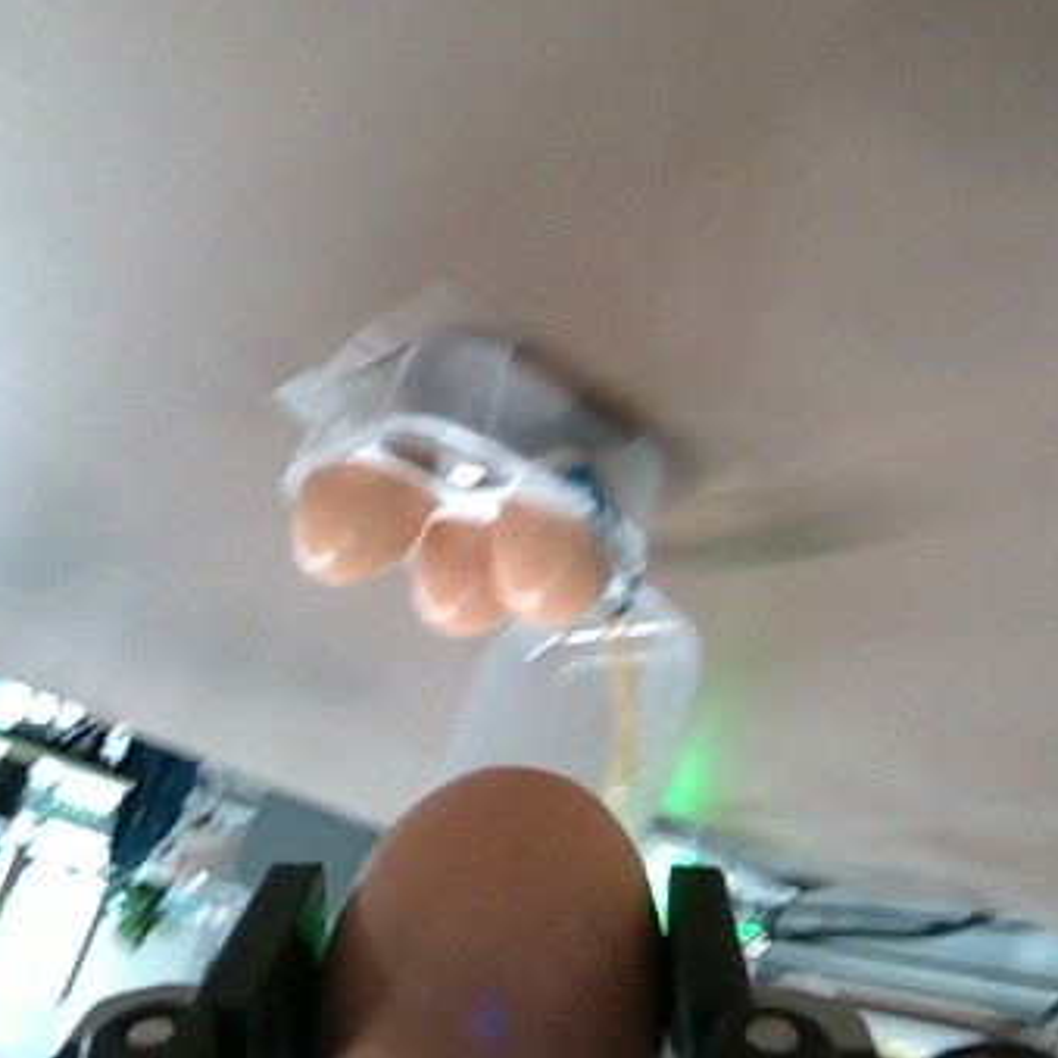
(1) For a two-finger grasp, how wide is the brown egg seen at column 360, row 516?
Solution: Roughly 3.8 cm.
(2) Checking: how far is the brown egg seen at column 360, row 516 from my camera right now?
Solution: Around 37.2 cm.
